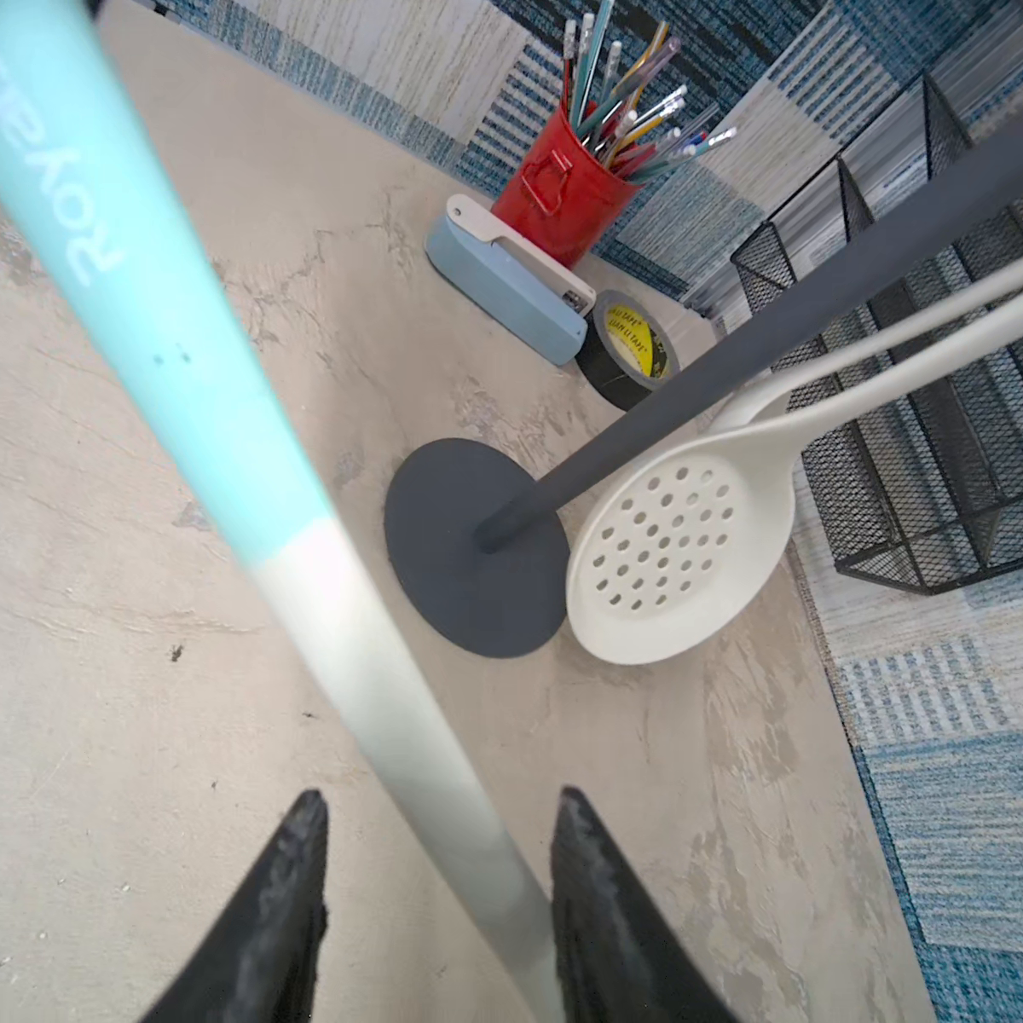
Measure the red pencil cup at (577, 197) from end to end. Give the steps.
Real size ≈ 8.5 cm
Edges: (524, 158), (612, 222)
Size in pixels = √((612 − 524)² + (222 − 158)²) = 109 px
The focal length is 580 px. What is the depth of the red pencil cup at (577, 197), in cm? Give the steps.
Depth = focal length × real size ÷ size in pixels = 580 × 8.5 ÷ 109 = 45.2 cm
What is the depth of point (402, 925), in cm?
25.9
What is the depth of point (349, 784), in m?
0.27
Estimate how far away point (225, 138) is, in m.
0.41
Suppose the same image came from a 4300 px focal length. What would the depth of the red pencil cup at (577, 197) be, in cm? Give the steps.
Depth = focal length × real size ÷ size in pixels = 4300 × 8.5 ÷ 109 = 335.3 cm
